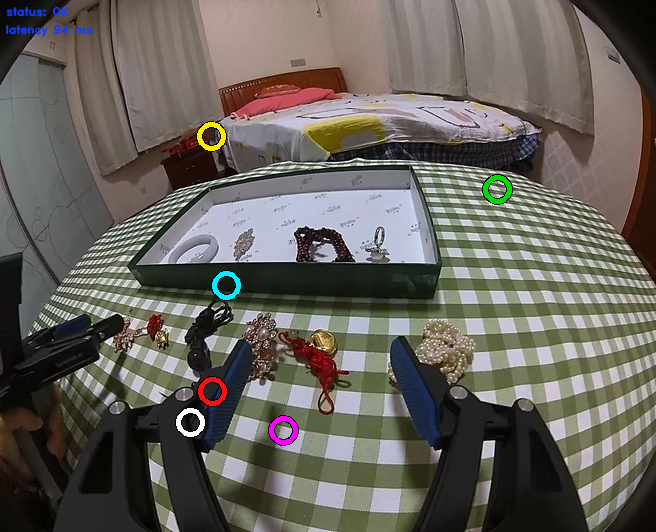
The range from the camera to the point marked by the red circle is 3.0 in.
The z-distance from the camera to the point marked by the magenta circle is 5.0 in.
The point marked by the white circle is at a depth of 2.5 in.
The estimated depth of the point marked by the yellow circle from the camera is 78.7 in.
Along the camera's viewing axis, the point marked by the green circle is 11.9 in out.
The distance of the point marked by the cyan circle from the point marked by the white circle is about 6.6 in.
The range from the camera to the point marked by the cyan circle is 8.6 in.
